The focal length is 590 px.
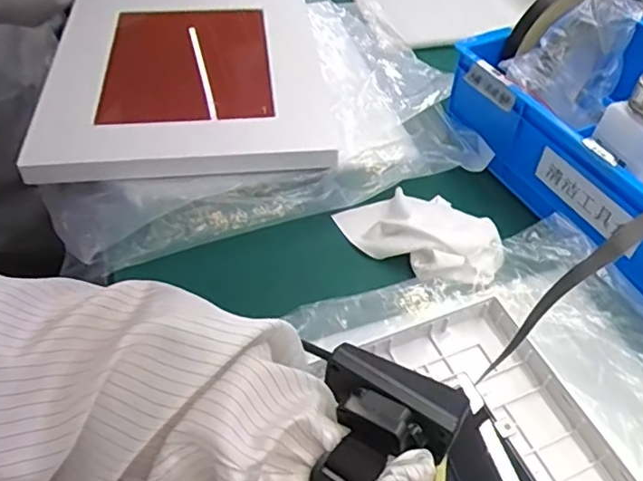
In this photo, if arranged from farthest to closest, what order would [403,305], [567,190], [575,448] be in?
[567,190] > [403,305] > [575,448]

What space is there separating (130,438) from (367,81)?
0.439 metres

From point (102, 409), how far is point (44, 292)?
2.54 inches

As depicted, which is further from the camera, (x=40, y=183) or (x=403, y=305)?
(x=40, y=183)

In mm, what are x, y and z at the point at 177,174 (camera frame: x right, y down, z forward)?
(-116, -53, 474)

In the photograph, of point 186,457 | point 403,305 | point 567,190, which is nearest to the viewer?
point 186,457

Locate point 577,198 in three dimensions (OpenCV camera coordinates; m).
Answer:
(0.192, -0.031, 0.434)

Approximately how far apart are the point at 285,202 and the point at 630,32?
32.9cm

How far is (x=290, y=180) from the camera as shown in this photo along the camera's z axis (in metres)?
0.486

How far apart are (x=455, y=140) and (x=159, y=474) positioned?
377mm

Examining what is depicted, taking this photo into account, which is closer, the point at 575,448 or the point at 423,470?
the point at 423,470

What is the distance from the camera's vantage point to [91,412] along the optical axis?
257 millimetres

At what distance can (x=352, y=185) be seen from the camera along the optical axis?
48.7 cm

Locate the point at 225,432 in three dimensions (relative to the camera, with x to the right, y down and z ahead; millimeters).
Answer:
(-40, 80, 247)

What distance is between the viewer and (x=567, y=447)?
13.14 inches

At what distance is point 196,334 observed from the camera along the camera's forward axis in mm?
263

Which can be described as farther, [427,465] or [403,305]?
[403,305]

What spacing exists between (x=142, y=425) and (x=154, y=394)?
0.044 ft

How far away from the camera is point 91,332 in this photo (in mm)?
269

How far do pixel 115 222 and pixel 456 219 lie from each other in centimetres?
25.9

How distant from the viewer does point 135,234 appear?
437 millimetres

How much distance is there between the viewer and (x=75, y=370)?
26.0 cm

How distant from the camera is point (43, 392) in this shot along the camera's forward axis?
249mm
